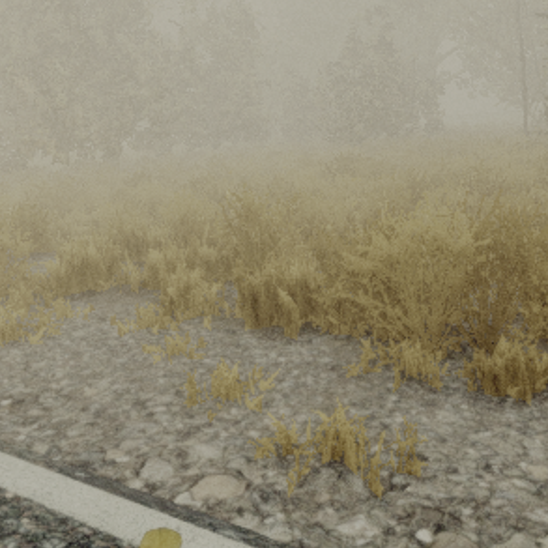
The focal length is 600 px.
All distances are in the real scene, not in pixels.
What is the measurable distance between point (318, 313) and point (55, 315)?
1.92m

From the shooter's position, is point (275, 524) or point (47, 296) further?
point (47, 296)

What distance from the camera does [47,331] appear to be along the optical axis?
152 inches

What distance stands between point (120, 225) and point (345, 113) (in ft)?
48.5

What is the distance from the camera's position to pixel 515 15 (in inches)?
695

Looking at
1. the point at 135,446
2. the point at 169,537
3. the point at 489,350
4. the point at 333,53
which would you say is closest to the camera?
the point at 169,537

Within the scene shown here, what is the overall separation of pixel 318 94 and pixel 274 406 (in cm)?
1800

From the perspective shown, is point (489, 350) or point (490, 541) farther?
point (489, 350)

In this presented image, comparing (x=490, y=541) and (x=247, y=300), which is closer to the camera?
(x=490, y=541)

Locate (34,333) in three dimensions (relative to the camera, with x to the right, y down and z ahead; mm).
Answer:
(-1605, 383, 3933)

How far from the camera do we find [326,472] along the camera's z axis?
2331mm

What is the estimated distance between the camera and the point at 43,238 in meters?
6.33

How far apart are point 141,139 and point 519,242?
1620 centimetres

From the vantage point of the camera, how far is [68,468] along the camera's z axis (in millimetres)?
2223

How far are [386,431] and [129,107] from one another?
49.7 feet

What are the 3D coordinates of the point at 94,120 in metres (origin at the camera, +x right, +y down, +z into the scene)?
(-5.04, -4.31, 15.91)

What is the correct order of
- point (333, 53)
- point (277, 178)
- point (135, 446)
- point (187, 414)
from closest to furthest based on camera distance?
1. point (135, 446)
2. point (187, 414)
3. point (277, 178)
4. point (333, 53)

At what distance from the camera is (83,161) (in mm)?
14823

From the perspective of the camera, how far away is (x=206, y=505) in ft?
6.86

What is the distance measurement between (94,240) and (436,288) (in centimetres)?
328

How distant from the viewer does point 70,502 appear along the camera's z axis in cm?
192

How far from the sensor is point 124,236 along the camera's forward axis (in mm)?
5701

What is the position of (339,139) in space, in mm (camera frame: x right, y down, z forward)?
(2065, -4461, 19326)
